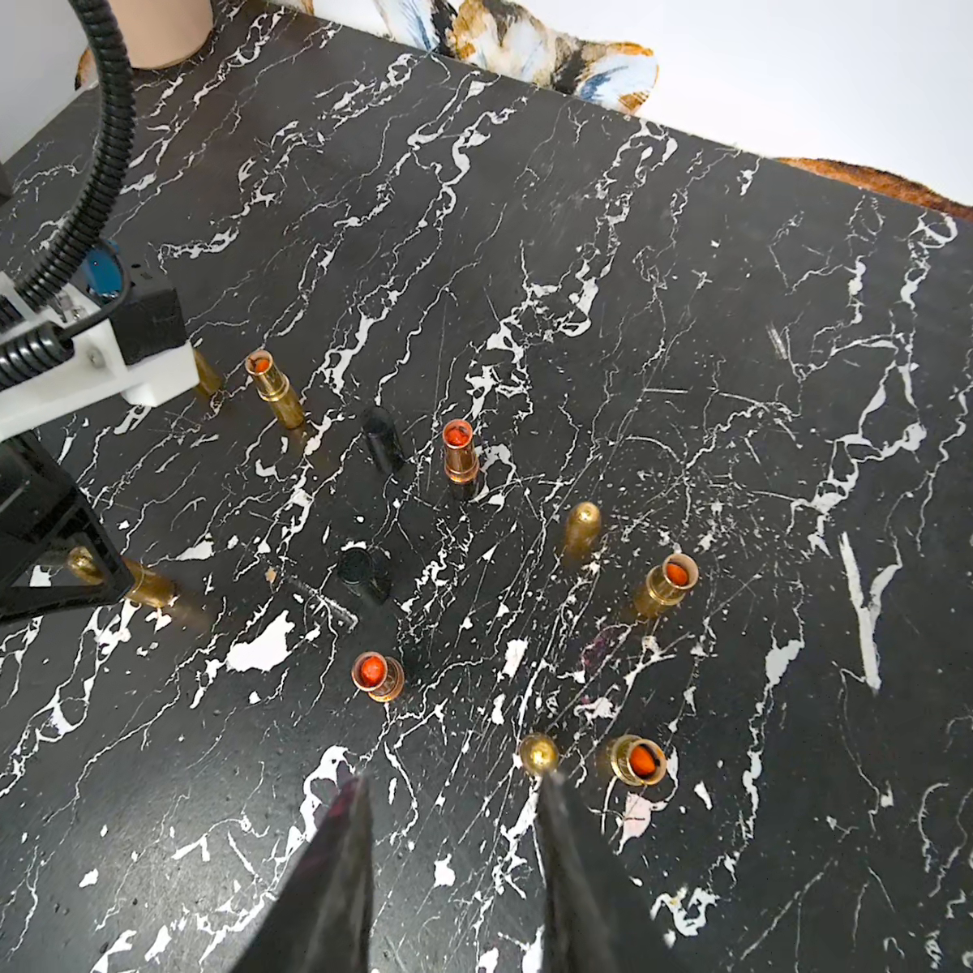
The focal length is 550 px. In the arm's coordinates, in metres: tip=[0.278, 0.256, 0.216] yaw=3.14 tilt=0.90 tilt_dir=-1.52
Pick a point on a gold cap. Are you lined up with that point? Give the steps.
Gold cap: pixel (539, 752)
Spot straight below the gripper: (488, 775)
Offset right in the image ≈ 0.024 m
Offset up in the image ≈ 0.009 m
Image right, in the arm's axes = (cos(yaw), sin(yaw)) = (cos(3.14), sin(3.14)) = (-1.000, 0.002)
Image up, in the arm's axes = (-sin(yaw), cos(yaw)) = (-0.002, -1.000)
Move = offset right · image right + offset up · image up = 0.024 · (-1.000, 0.002) + 0.009 · (-0.002, -1.000) = (-0.024, -0.009) m
Goal = tip + move = (0.278, 0.256) + (-0.024, -0.009) = (0.254, 0.247) m
Length of the move = √((-0.024)² + (-0.009)²) = 0.026 m
Lined up (within 0.02 m)? 0.026 ≥ 0.02, so no
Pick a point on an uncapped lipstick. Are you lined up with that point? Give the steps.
Uncapped lipstick: pixel (636, 760)
Spot straight below the gripper: (488, 775)
Offset right in the image ≈ 0.063 m
Offset up in the image ≈ 0.006 m
Image right, in the arm's axes = (cos(yaw), sin(yaw)) = (cos(3.14), sin(3.14)) = (-1.000, 0.002)
Image up, in the arm's axes = (-sin(yaw), cos(yaw)) = (-0.002, -1.000)
Move = offset right · image right + offset up · image up = 0.063 · (-1.000, 0.002) + 0.006 · (-0.002, -1.000) = (-0.063, -0.006) m
Goal = tip + move = (0.278, 0.256) + (-0.063, -0.006) = (0.215, 0.250) m
Length of the move = √((-0.063)² + (-0.006)²) = 0.063 m
Lined up (within 0.02 m)? 0.063 ≥ 0.02, so no
